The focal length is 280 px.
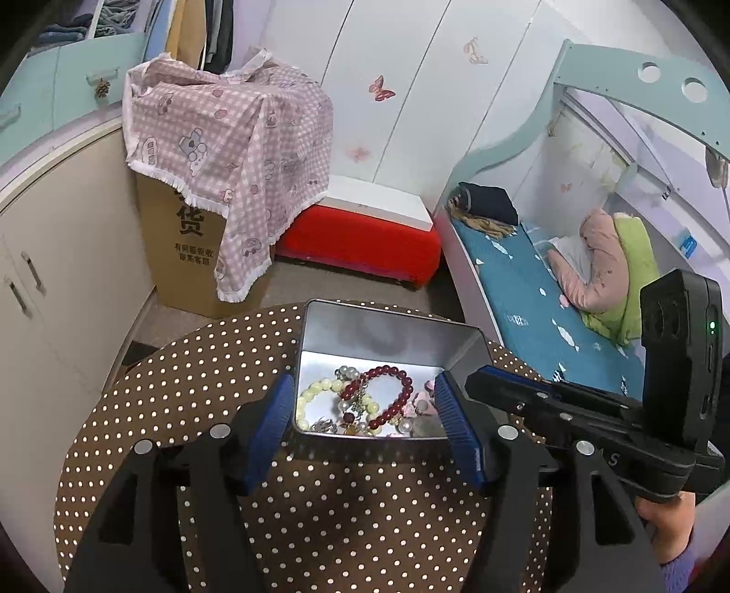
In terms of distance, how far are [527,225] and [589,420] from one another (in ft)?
5.853

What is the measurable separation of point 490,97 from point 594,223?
84.0 cm

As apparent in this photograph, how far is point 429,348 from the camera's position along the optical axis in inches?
9.47

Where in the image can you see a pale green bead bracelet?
[315,392]

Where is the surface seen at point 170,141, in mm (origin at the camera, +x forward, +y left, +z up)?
(519, 516, 434)

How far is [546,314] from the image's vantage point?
0.977 metres

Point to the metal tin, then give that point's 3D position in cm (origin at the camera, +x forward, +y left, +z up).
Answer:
(315,338), at (22.3, 4.0, -2.6)

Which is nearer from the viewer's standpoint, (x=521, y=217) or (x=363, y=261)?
(x=363, y=261)

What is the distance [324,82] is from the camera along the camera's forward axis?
3.312 feet

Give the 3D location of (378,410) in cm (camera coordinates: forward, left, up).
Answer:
(21.6, -1.0, -8.4)

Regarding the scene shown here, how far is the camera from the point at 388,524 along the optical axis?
158 millimetres

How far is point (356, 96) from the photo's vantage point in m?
1.070

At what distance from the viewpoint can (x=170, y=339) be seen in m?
0.908

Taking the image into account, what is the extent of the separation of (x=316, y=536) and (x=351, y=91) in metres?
1.478

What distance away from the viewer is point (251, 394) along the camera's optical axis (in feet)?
0.656

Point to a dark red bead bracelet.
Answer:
(388,397)

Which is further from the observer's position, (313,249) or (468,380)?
(313,249)

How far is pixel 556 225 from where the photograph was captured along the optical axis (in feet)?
5.032

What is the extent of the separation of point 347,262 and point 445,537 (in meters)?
1.263

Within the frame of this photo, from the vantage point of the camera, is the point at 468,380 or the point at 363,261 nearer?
the point at 468,380

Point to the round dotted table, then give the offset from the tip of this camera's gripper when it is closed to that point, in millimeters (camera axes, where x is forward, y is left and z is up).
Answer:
(192, 365), offset (67, 143, -14)
